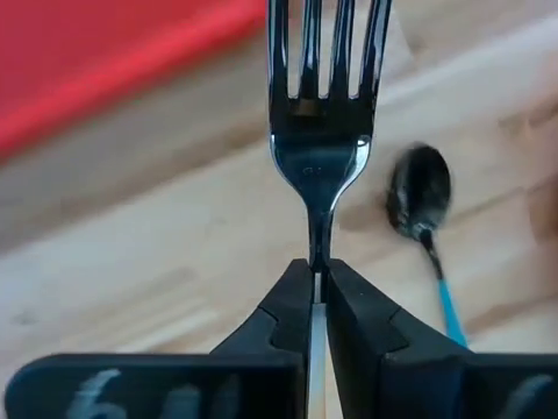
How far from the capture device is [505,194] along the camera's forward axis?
9.26 inches

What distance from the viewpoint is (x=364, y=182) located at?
0.226 m

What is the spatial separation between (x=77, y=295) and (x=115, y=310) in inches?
0.94

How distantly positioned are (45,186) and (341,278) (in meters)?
0.191

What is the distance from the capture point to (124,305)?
231 millimetres

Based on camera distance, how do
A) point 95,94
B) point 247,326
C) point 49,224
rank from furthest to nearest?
point 49,224, point 95,94, point 247,326

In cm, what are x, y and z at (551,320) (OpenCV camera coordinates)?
(19.1, 7.8, 25.7)

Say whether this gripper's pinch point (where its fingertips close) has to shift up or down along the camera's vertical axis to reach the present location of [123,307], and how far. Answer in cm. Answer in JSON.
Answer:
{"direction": "down", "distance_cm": 4.0}

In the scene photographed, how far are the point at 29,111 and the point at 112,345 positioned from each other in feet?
0.471

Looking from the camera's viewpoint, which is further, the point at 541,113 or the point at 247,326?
the point at 541,113

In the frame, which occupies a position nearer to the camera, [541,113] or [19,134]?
[19,134]

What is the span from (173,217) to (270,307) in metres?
0.159

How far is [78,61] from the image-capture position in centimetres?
19.8

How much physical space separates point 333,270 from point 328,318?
12mm

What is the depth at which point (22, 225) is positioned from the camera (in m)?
0.215

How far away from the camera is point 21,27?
192 mm

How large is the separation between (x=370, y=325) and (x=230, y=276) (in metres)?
0.172

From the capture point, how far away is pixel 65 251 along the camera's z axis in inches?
8.68

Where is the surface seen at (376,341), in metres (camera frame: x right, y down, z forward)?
(0.016, 0.022, 0.062)

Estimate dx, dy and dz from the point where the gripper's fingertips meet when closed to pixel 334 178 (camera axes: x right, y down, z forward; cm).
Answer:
(0.2, -2.8, -1.2)

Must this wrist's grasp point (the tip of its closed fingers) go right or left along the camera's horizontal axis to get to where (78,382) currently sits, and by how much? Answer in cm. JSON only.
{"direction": "left", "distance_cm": 3.1}

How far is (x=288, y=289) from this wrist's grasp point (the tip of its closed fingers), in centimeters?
2.7

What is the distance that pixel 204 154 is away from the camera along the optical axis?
215mm

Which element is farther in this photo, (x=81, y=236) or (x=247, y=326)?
(x=81, y=236)

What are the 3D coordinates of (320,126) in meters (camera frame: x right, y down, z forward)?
(0.010, -0.021, 0.095)

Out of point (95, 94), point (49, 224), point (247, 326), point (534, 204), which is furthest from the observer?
point (534, 204)

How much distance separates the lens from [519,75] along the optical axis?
22.0 cm
